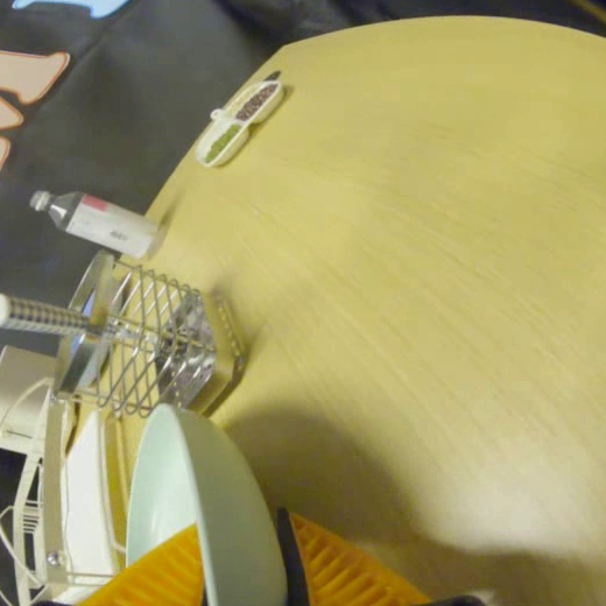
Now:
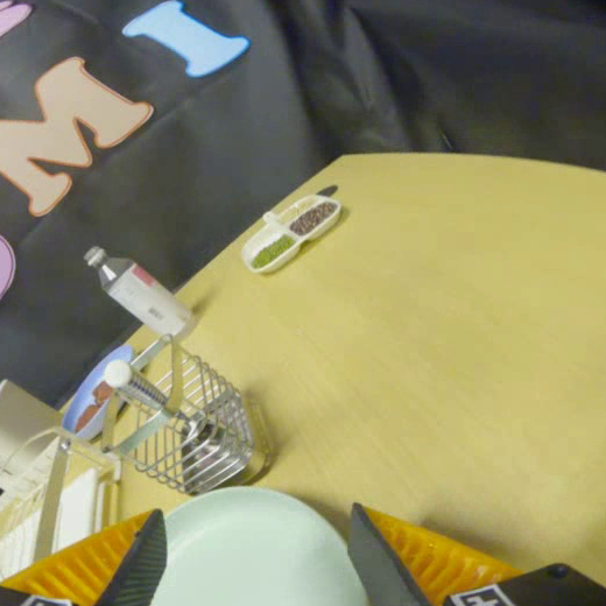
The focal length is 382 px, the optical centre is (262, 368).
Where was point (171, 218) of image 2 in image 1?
[122, 144]
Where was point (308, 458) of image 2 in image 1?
[279, 352]
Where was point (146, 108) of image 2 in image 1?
[61, 57]
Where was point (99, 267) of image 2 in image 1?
[49, 209]
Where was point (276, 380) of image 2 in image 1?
[240, 270]
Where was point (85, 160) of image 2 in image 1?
[16, 119]
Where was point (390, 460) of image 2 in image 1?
[371, 338]
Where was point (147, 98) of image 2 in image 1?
[59, 48]
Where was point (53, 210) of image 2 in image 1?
[0, 173]
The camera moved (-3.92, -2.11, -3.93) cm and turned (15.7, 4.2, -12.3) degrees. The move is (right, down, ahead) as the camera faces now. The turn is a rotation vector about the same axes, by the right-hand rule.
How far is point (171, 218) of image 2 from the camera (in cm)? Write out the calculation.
In image 1: (122, 144)
Lens distortion: too large to triangulate
Estimated depth ≈ 80.1 cm
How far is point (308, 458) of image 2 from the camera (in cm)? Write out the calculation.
In image 1: (279, 352)
Lens distortion: too large to triangulate
Estimated depth ≈ 24.2 cm
